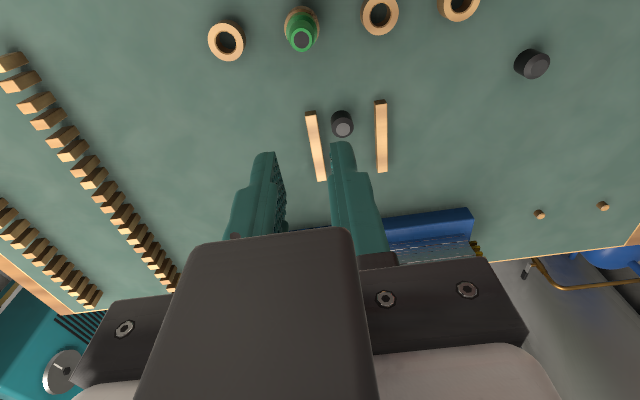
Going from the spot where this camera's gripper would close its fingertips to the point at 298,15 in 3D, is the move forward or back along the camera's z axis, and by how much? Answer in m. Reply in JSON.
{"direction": "forward", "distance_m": 0.039}

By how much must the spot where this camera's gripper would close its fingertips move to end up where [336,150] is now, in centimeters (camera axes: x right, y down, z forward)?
(1.5, -0.7, -1.7)

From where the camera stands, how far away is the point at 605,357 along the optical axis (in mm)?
1080

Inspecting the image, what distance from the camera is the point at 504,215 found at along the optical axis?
354 mm

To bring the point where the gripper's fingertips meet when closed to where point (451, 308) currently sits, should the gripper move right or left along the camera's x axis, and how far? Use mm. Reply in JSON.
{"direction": "right", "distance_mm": 34}

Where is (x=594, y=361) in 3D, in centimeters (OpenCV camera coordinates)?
(98.8, 58.1, 109.1)

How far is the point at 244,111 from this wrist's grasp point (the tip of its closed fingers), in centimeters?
13.5

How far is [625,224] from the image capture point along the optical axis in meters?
0.372

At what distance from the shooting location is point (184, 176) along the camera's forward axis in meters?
0.302

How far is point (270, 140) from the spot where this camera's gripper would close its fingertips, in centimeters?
13.5

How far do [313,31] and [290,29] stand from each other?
1.5 centimetres

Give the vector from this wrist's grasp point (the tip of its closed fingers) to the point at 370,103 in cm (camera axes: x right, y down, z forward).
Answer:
(5.1, -6.8, 10.5)

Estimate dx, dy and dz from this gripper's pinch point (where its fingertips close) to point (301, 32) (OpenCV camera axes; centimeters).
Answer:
(-0.4, -8.6, 2.6)

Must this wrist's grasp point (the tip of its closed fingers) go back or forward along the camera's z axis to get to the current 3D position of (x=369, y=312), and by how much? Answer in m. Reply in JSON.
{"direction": "back", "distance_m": 0.092}

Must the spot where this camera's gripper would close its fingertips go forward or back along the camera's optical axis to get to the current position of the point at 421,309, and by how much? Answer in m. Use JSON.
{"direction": "back", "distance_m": 0.093}

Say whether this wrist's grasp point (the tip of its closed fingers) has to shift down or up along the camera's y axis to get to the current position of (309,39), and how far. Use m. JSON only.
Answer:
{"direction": "up", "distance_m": 0.083}

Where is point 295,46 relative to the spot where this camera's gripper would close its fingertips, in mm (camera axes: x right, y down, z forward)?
(-8, -80, 31)

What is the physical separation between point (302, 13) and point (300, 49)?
30 mm

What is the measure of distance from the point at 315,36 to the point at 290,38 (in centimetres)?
2.6

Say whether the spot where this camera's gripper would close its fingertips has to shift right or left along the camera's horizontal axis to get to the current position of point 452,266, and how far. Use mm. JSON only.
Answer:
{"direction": "right", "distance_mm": 38}
